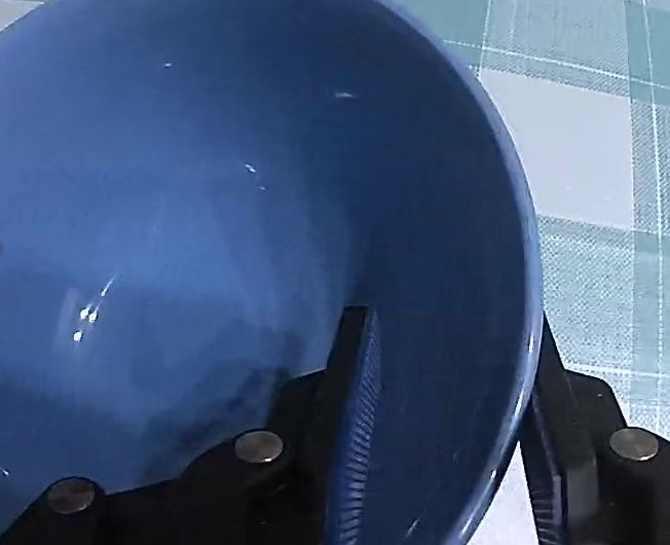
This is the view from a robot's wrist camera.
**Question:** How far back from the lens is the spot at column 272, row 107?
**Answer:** 17.4 cm

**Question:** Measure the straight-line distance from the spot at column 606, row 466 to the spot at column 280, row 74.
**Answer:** 13.1 cm

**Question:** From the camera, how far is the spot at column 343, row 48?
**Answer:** 15.1 cm

